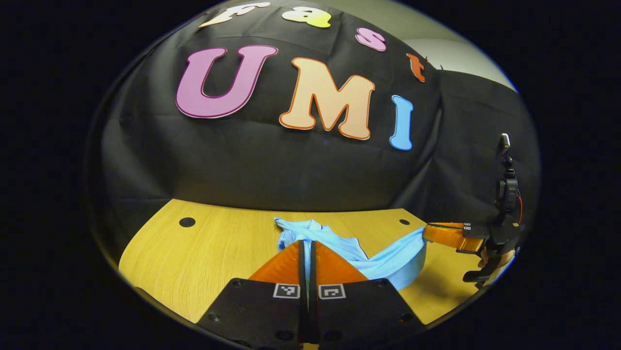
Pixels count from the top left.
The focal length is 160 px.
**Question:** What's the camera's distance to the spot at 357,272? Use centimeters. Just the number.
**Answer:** 8.6

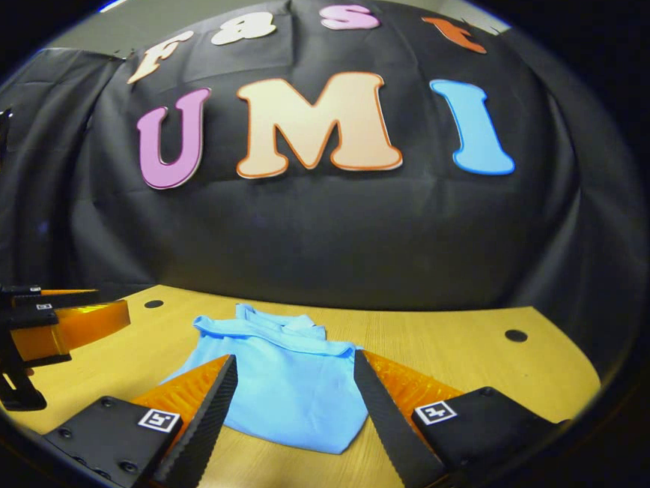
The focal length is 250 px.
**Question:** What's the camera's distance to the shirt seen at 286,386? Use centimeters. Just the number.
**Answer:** 26.9

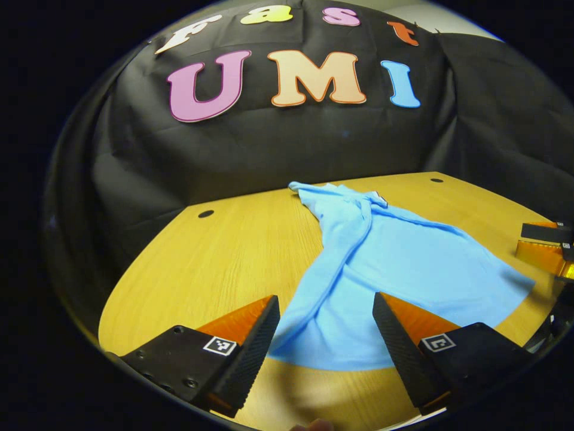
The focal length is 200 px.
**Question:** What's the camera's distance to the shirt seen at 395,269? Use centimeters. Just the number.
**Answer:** 21.0

